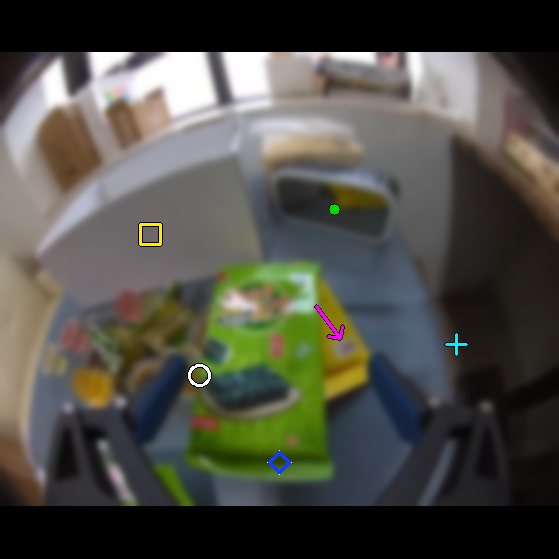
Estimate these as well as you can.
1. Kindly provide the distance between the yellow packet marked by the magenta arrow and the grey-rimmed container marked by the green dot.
Around 177 mm.
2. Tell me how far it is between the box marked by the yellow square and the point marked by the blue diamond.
Around 192 mm.
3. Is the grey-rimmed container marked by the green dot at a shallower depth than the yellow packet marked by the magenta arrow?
No.
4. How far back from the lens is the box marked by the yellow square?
Around 160 mm.
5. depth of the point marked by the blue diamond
Around 83 mm.
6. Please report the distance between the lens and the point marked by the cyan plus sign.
Around 658 mm.
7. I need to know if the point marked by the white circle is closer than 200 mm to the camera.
Yes.
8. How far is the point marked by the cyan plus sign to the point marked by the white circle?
Around 1002 mm.
